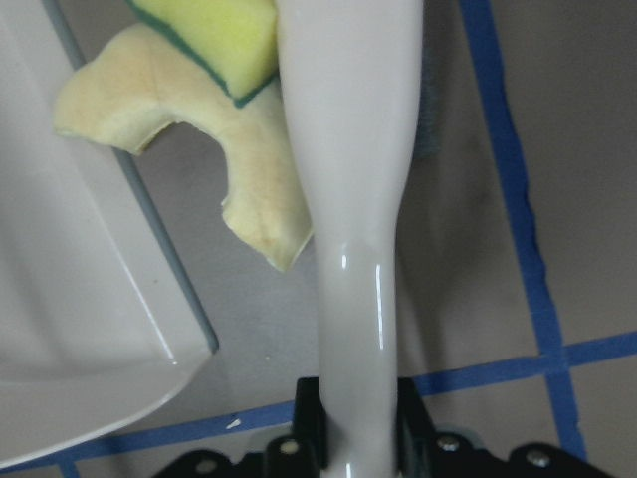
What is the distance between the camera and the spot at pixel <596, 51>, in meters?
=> 0.156 m
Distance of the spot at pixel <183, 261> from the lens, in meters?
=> 0.197 m
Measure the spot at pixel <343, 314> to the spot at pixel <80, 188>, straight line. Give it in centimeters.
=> 13.1 cm
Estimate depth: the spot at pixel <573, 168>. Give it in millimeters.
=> 167 mm
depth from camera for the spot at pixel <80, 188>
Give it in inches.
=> 7.6 in
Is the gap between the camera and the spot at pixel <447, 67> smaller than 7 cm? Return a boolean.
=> False
